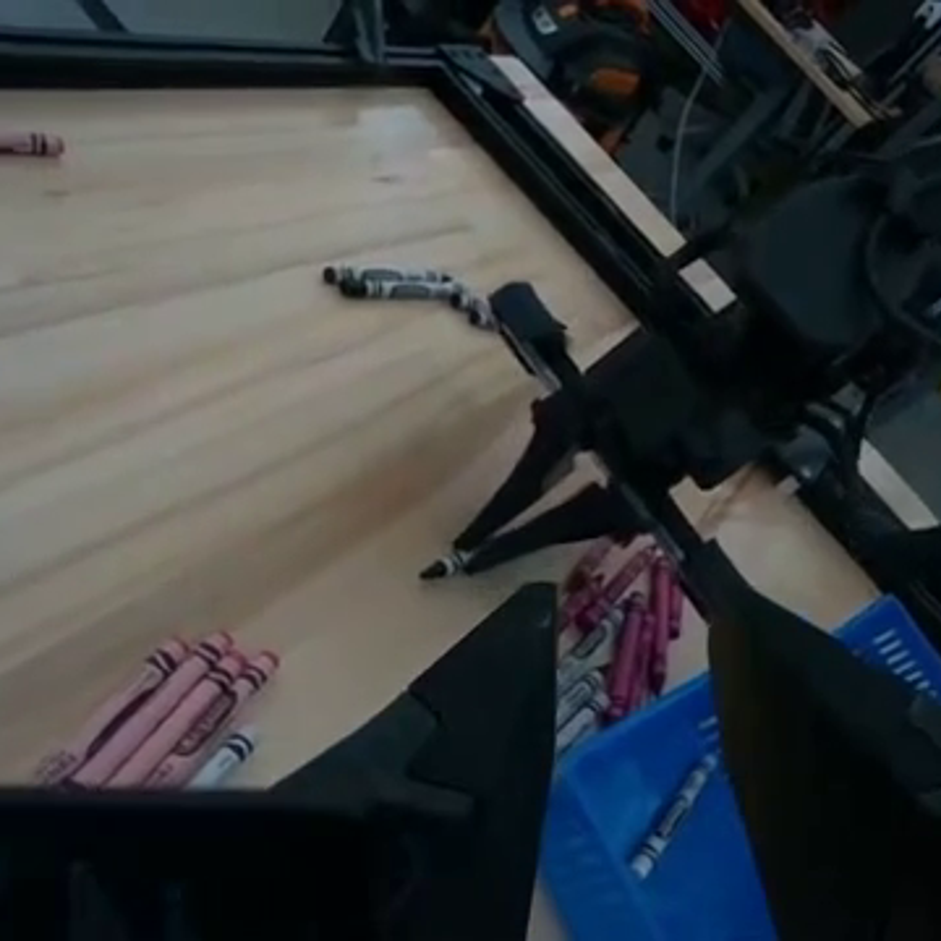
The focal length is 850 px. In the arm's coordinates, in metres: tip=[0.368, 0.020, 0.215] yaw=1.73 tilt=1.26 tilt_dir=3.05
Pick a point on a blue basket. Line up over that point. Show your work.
Blue basket: pixel (699, 900)
Where the gripper would land: below the image
Error right in the image ≈ 0.217 m
Error up in the image ≈ 0.079 m
Image right, in the arm's axes = (cos(yaw), sin(yaw)) = (cos(1.73), sin(1.73)) = (-0.159, 0.987)
Image up, in the arm's axes = (-sin(yaw), cos(yaw)) = (-0.987, -0.159)
Move = error right × image right + error up × image up = 0.217 × (-0.159, 0.987) + 0.079 × (-0.987, -0.159) = (-0.112, 0.202) m
New position = tip + move = (0.368, 0.020) + (-0.112, 0.202) = (0.256, 0.222) m
Length of the move = √((-0.112)² + 0.202²) = 0.231 m
Lined up before the move (within 0.02 m)? 0.231 ≥ 0.02, so no
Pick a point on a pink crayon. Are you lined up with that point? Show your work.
Pink crayon: pixel (210, 649)
Where the gripper would land: below the image
Error right in the image ≈ -0.012 m
Error up in the image ≈ 0.109 m
Image right, in the arm's axes = (cos(yaw), sin(yaw)) = (cos(1.73), sin(1.73)) = (-0.159, 0.987)
Image up, in the arm's axes = (-sin(yaw), cos(yaw)) = (-0.987, -0.159)
Move = error right × image right + error up × image up = -0.012 × (-0.159, 0.987) + 0.109 × (-0.987, -0.159) = (-0.106, -0.029) m
New position = tip + move = (0.368, 0.020) + (-0.106, -0.029) = (0.262, -0.009) m
Length of the move = √((-0.106)² + (-0.029)²) = 0.110 m
Lined up (within 0.02 m)? 0.110 ≥ 0.02, so no
